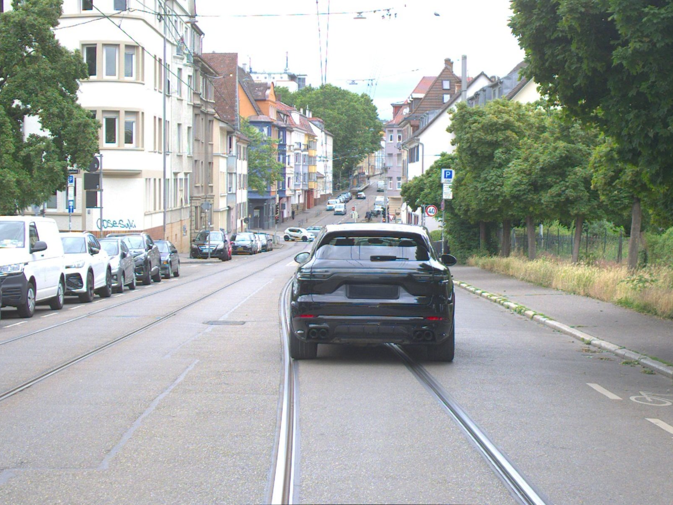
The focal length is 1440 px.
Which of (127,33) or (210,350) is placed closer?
(210,350)

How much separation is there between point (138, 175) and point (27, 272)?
150 ft

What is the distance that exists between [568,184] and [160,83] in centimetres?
3746

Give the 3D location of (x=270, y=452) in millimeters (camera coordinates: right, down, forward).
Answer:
(-472, 1416, 10306)

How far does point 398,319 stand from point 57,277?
46.2 feet

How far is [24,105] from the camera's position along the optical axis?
44.1 metres

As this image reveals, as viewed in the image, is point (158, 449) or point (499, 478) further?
point (158, 449)

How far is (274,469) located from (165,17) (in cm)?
7012

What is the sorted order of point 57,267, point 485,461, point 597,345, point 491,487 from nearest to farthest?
point 491,487 < point 485,461 < point 597,345 < point 57,267

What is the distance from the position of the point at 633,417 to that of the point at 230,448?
13.8ft

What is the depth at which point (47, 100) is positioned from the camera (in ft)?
145

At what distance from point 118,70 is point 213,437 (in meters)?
62.2

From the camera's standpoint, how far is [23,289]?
26.5m

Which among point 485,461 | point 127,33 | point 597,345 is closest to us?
point 485,461

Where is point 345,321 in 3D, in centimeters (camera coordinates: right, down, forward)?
(11, 76, 1611)

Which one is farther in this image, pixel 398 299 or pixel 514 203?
pixel 514 203

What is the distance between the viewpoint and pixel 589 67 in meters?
17.3

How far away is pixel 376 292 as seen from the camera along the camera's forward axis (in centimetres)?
1621

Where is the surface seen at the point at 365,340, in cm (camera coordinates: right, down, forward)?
(33, 99, 1626)

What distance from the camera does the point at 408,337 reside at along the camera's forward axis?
16.1 metres

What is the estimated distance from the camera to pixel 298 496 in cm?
867

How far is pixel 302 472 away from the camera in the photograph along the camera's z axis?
961 cm

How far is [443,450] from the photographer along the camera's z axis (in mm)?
10377
